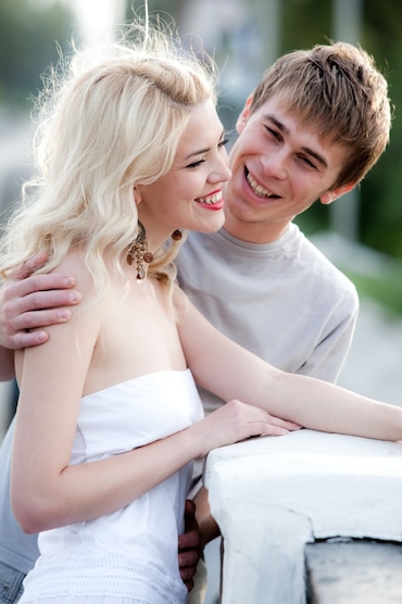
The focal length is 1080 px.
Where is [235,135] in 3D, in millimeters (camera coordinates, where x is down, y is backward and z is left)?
(-2087, -13577, -428)

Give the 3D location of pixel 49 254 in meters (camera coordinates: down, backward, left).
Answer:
(-0.12, -2.68, 0.37)

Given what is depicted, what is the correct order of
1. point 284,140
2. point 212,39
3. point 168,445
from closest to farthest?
point 168,445
point 284,140
point 212,39

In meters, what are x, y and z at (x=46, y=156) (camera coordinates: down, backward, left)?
(-0.39, -2.93, 0.42)

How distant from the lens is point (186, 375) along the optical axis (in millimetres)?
2774

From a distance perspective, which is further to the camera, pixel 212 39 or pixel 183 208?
pixel 212 39

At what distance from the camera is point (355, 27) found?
30.0m

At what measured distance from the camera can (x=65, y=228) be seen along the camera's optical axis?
2.62 meters

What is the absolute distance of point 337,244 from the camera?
21.8 m

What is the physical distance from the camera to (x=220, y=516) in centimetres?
204

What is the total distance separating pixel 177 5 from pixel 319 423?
2160 inches

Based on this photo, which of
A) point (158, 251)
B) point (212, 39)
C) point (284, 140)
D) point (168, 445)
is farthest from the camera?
point (212, 39)

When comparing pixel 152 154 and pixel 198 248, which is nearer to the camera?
pixel 152 154

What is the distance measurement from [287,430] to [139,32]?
1342 mm

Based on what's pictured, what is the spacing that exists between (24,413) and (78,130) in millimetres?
726

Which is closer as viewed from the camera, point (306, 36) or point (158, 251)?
point (158, 251)

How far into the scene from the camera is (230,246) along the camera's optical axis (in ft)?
11.4

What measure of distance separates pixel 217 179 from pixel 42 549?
1.03 meters

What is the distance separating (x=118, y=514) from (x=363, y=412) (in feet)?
2.11

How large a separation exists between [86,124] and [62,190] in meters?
0.17

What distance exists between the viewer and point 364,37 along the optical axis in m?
32.1

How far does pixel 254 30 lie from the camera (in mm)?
36750

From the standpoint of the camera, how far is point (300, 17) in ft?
123
